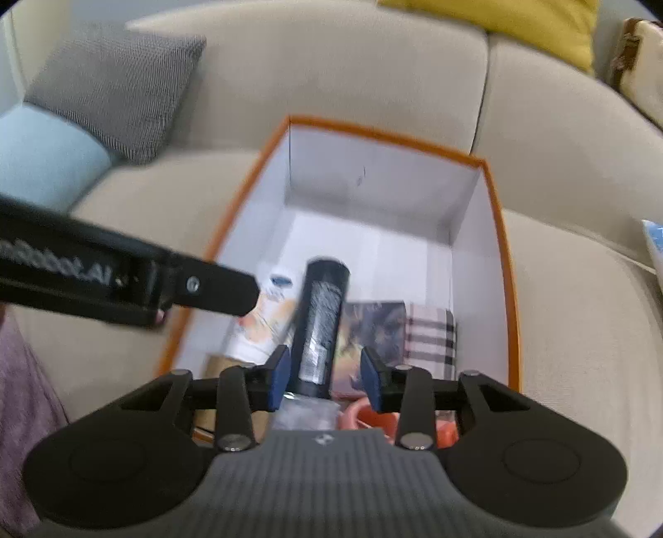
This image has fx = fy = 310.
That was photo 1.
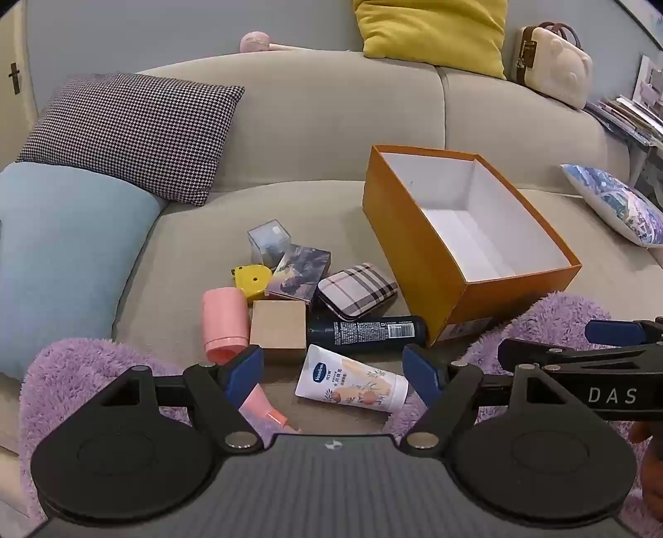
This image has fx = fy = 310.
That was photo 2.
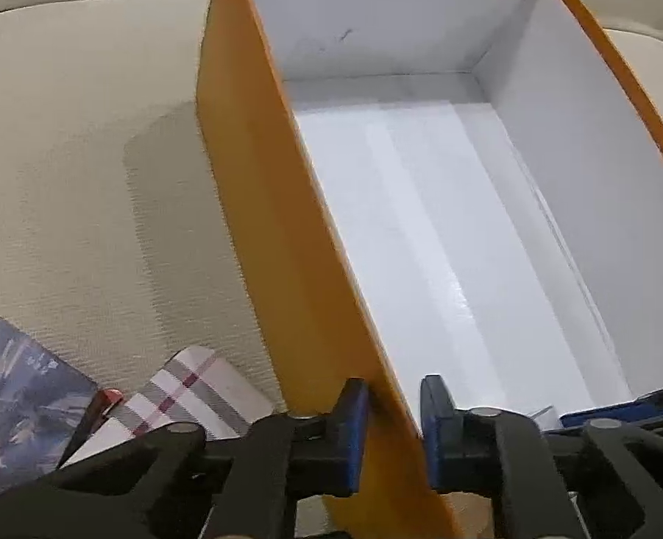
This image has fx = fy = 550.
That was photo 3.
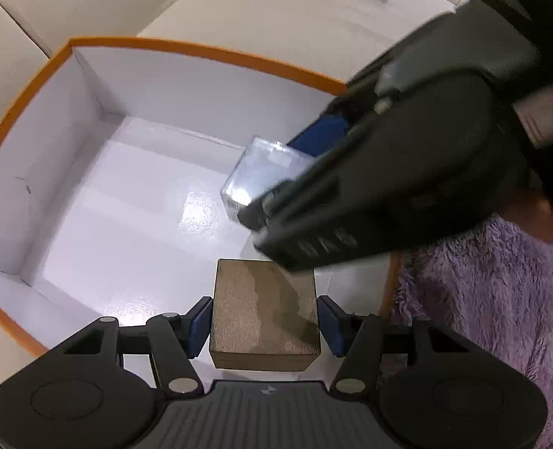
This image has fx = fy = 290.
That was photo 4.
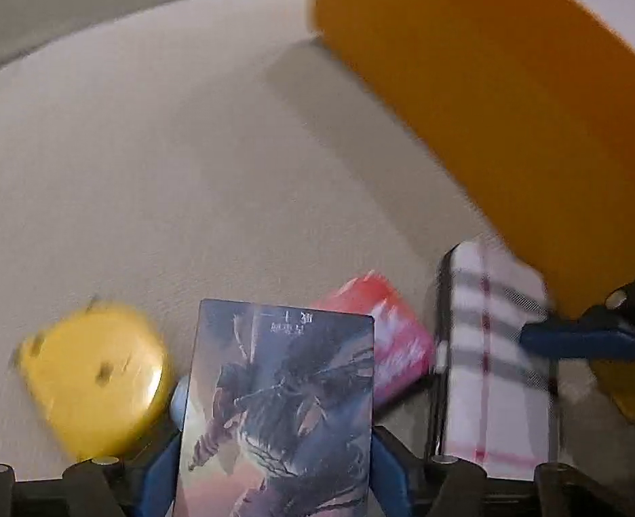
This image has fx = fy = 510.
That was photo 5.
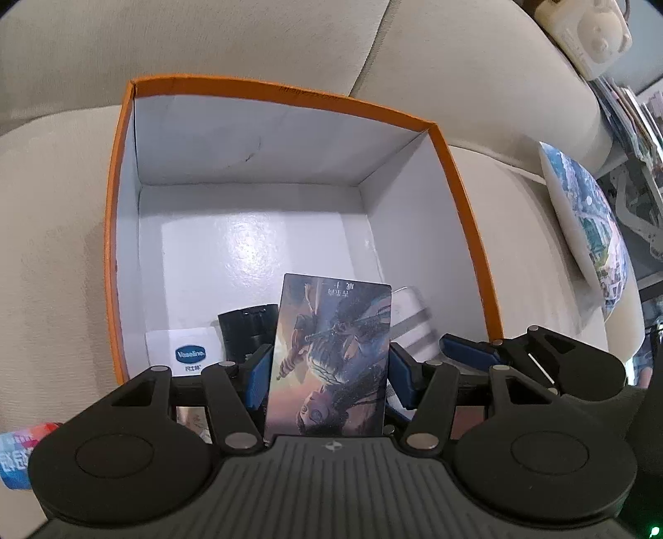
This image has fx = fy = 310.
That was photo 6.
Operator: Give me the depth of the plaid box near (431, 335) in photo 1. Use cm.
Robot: 27.8
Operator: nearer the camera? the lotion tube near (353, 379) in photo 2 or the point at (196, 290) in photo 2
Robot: lotion tube near (353, 379) in photo 2
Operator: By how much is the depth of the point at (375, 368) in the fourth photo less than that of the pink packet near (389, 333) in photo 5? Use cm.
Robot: 11.7
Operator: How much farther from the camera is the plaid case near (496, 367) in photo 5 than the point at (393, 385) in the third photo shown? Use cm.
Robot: 2.4
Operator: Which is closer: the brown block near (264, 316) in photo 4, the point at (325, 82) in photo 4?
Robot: brown block near (264, 316) in photo 4
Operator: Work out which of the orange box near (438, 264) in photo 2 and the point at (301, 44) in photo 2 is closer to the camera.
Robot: orange box near (438, 264) in photo 2
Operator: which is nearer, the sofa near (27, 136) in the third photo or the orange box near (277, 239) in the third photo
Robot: orange box
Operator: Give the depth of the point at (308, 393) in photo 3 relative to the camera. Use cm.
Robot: 20.9
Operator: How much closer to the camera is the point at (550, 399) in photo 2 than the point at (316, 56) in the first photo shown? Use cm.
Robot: 32.1
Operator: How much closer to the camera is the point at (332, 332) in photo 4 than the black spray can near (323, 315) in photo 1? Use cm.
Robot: 16.0
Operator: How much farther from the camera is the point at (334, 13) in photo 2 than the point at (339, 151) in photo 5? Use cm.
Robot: 31.1
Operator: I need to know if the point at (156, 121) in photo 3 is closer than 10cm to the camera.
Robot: Nope.
